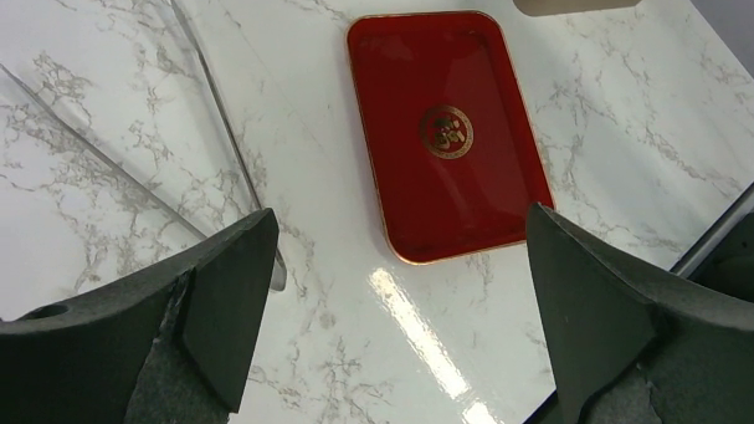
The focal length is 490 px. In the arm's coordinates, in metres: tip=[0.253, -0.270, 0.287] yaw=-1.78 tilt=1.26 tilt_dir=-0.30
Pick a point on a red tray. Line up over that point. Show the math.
Red tray: at (404, 97)
Where the gripper would land: (320, 298)
Gap right in the picture ≈ 0.069 m
Gap up in the picture ≈ 0.189 m
Picture right, in the arm's axes = (cos(yaw), sin(yaw)) = (cos(-1.78), sin(-1.78)) = (-0.208, -0.978)
Picture up, in the arm's axes = (-sin(yaw), cos(yaw)) = (0.978, -0.208)
Move = gap right × picture right + gap up × picture up = 0.069 × (-0.208, -0.978) + 0.189 × (0.978, -0.208) = (0.170, -0.107) m
Goal = tip + move = (0.253, -0.270) + (0.170, -0.107) = (0.423, -0.377) m
Distance to move = √(0.170² + (-0.107)²) = 0.201 m
Lined up before the move (within 0.02 m)? 0.201 ≥ 0.02, so no
